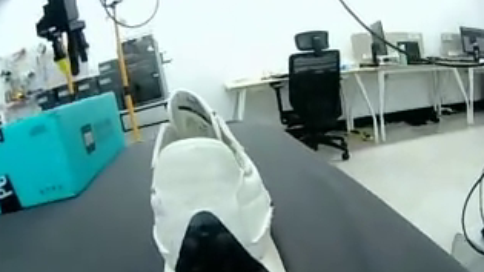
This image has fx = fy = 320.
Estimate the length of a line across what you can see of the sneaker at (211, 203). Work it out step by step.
Real size ≈ 7.2 cm
Edge pixels: (154, 209), (269, 199)
Apparent size = sqrt((269 - 154)^2 + (209 - 199)^2) = 115 px
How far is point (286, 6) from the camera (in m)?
3.04
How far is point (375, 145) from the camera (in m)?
2.98
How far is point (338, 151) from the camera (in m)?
2.95
